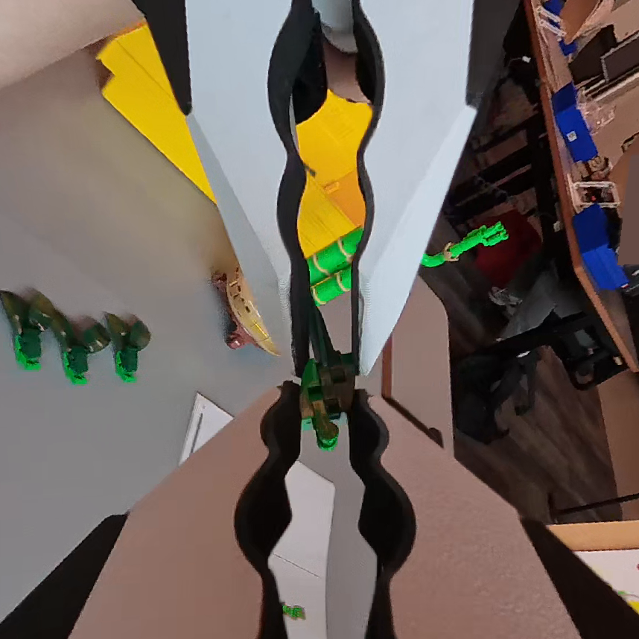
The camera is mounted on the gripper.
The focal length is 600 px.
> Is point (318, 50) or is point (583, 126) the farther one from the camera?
point (583, 126)
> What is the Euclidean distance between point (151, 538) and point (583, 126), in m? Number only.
3.21
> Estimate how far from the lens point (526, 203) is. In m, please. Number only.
4.12
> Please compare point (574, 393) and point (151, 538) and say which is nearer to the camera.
point (151, 538)
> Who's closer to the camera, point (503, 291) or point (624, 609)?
point (624, 609)
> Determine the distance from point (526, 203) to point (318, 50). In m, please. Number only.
4.20
